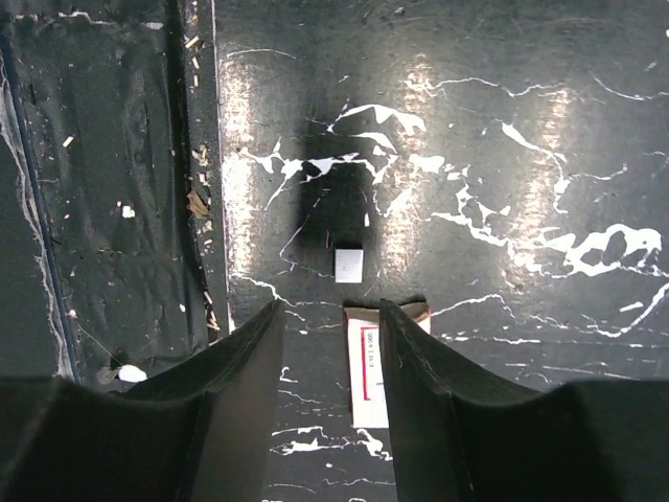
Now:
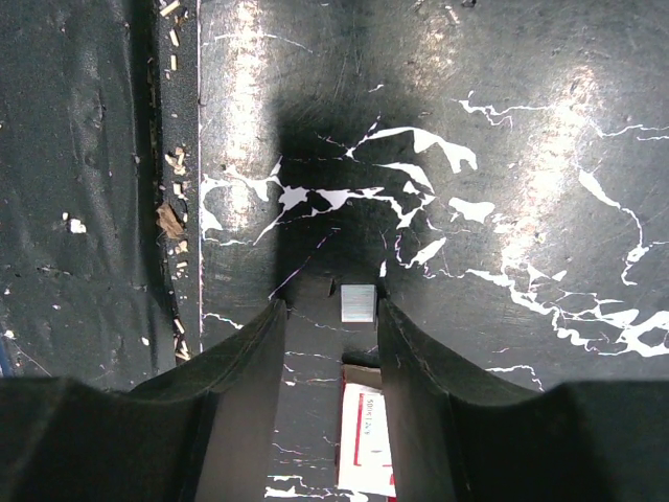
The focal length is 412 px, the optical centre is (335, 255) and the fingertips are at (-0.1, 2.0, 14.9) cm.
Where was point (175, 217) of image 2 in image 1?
[201, 201]
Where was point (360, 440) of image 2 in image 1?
[366, 374]
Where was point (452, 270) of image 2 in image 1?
[420, 215]
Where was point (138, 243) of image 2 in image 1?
[175, 220]
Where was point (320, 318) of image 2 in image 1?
[322, 268]
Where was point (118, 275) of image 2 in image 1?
[160, 250]
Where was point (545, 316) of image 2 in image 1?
[501, 247]
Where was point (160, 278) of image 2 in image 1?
[192, 254]
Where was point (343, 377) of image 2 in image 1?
[346, 319]
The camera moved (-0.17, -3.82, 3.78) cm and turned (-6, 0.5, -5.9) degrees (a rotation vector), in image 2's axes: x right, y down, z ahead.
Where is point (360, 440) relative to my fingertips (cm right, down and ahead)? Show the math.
Match in image 1: (366, 374)
Lens distortion: small
Corrected for the turn = (366, 374) rotated by (6, -0.5, 5.9) degrees = (352, 331)
Disparity in y = 331 - 440 = -109 px
Pixels from centre = 331 - 255 = 76 px
Depth = (focal length * move down - pixels from centre * move ahead) / disparity = (412 * (-3.82) - 76 * 3.78) / (-109) = (-1573.84 - 287.28) / (-109) = -1861.12 / (-109) = 17.1 cm
Right of the camera = (x - centre x) * depth / focal length = (360 - 335) * 17.1 / 412 = 1.0 cm
Down from the camera = (y - centre y) * depth / focal length = (440 - 255) * 17.1 / 412 = 7.7 cm
From the fingertips = (right, down, depth) - fingertips = (1.0, 7.7, 17.1) - (-0.1, 2.0, 14.9) = (1.1, 5.7, 2.2) cm
Would closing now pinch that exact spot? no
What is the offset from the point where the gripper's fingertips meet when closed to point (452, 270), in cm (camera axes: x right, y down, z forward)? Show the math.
Match in image 1: (420, 215)
Lens distortion: small
Corrected for the turn = (420, 215) rotated by (6, -0.5, 5.9) degrees = (423, 180)
Disparity in y = 180 - 270 = -90 px
Pixels from centre = 180 - 255 = -75 px
Depth = (focal length * move down - pixels from centre * move ahead) / disparity = (412 * (-3.82) - (-75) * 3.78) / (-90) = (-1573.84 - (-283.5)) / (-90) = -1290.34 / (-90) = 14.3 cm
Right of the camera = (x - centre x) * depth / focal length = (452 - 335) * 14.3 / 412 = 4.1 cm
Down from the camera = (y - centre y) * depth / focal length = (270 - 255) * 14.3 / 412 = 0.5 cm
From the fingertips = (right, down, depth) - fingertips = (4.1, 0.5, 14.3) - (-0.1, 2.0, 14.9) = (4.2, -1.5, -0.6) cm
Would closing now pinch that exact spot? maybe
